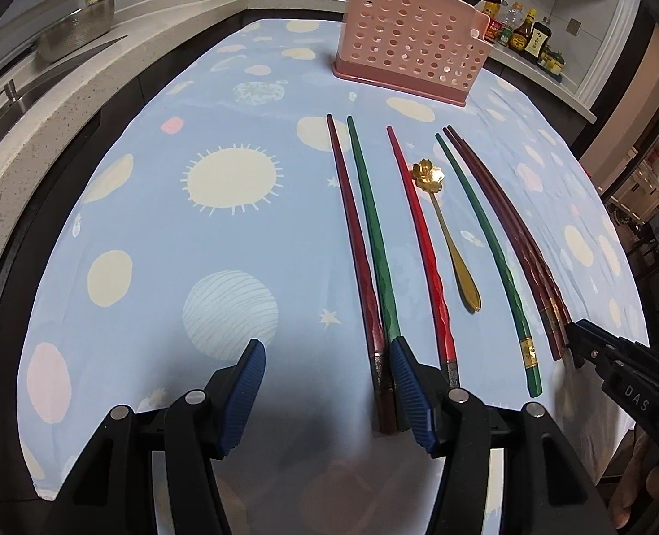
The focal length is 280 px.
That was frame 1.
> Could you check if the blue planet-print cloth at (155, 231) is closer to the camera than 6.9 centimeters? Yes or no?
no
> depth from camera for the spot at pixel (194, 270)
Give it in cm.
13.4 centimeters.
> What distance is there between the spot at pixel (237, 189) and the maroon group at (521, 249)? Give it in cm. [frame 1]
My estimate is 21.2 centimeters.
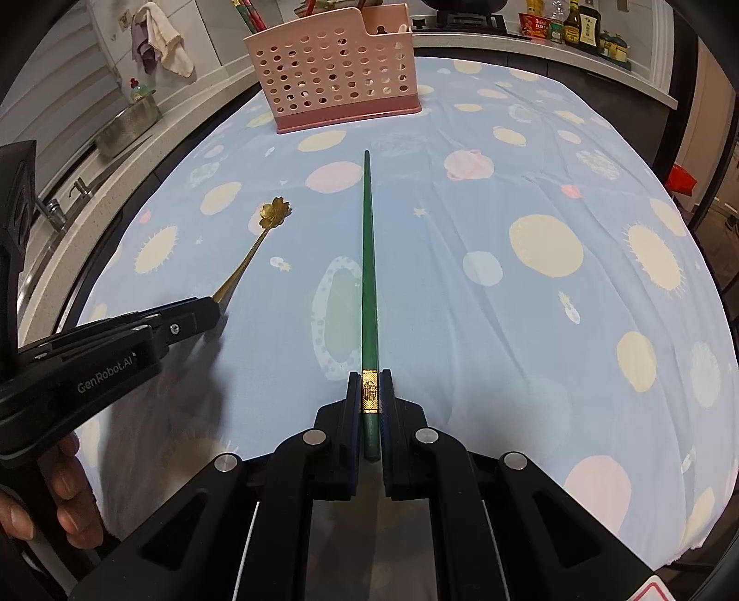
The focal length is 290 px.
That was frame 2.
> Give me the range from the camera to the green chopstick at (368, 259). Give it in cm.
Looks like 16.4 centimeters.
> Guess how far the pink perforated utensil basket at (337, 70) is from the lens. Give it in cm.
Somewhere near 22.7 centimeters.
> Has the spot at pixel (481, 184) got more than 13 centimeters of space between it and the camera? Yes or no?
yes
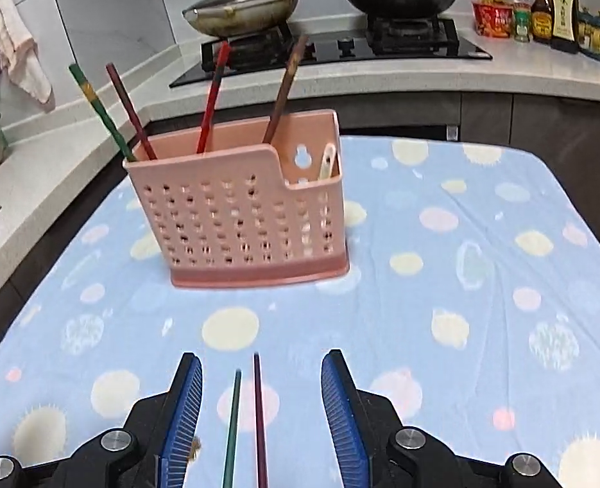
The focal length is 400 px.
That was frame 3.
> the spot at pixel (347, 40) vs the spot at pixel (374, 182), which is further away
The spot at pixel (347, 40).
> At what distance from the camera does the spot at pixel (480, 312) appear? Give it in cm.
The spot at pixel (480, 312) sits about 32.2 centimeters away.
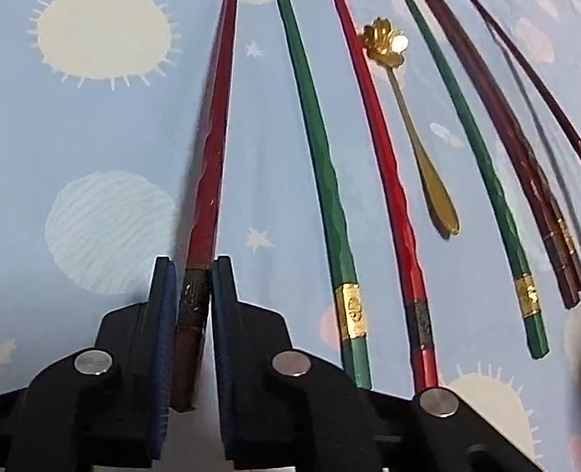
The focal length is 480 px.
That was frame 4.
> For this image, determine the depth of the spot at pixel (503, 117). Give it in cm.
The camera is 25.0 centimeters from the spot at pixel (503, 117).
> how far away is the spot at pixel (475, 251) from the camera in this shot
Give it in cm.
The camera is 20.4 centimeters from the spot at pixel (475, 251).
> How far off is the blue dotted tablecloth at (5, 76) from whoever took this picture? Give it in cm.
That's 15.7 centimeters.
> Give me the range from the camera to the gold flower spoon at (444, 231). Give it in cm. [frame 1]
Somewhere near 17.4 centimeters.
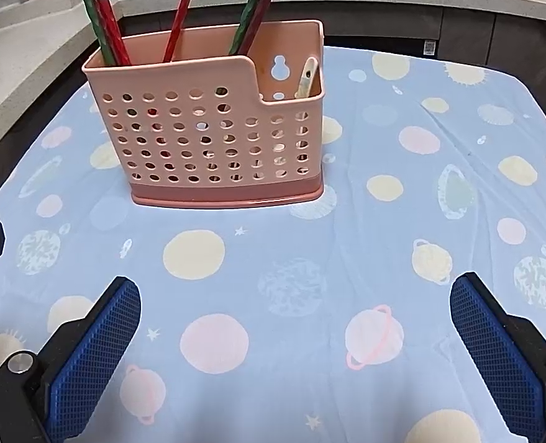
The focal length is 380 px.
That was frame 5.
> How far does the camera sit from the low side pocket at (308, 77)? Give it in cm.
Approximately 30.3 centimeters.
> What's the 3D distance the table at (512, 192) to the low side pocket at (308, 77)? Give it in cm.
They're about 22.6 centimeters apart.
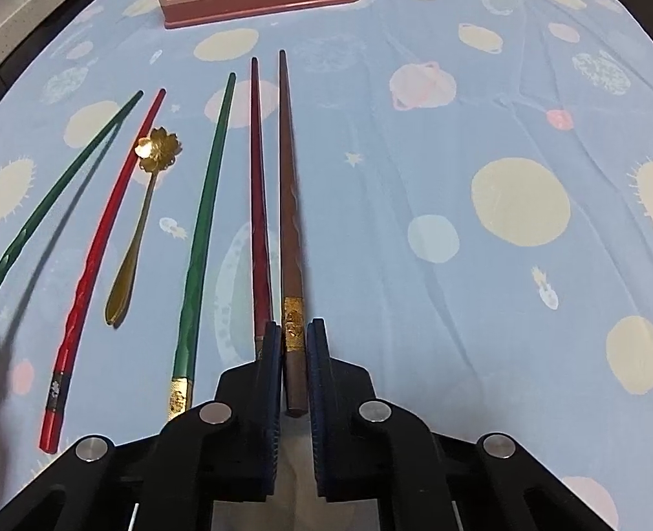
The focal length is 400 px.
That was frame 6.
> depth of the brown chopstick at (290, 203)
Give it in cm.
I'd say 18.6 centimeters.
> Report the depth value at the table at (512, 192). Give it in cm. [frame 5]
Maybe 32.4 centimeters.
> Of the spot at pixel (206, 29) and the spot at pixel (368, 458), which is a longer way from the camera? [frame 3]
The spot at pixel (206, 29).
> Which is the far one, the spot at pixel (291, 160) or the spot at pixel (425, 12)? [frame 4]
The spot at pixel (425, 12) sits farther back.
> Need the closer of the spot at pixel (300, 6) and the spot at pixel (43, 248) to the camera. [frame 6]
It looks like the spot at pixel (43, 248) is nearer.
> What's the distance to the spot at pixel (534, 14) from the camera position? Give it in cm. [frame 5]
The depth is 56.5 centimeters.
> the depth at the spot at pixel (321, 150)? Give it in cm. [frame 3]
About 36.3 centimeters.
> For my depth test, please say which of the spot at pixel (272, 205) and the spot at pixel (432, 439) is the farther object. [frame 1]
That would be the spot at pixel (272, 205).
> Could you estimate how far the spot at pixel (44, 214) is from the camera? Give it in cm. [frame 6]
Roughly 20.3 centimeters.
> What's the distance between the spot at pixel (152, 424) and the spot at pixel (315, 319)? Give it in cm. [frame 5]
It's about 13.7 centimeters.
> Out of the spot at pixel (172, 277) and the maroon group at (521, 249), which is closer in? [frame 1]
Looks like the spot at pixel (172, 277).
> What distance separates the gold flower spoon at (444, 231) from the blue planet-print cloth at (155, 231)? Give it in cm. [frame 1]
Close to 18.4 centimeters.
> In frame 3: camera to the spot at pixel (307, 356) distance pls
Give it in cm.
About 31.4 centimeters.
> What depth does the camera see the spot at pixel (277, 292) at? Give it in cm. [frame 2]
About 16.5 centimeters from the camera.
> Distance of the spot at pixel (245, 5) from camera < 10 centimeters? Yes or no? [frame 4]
no
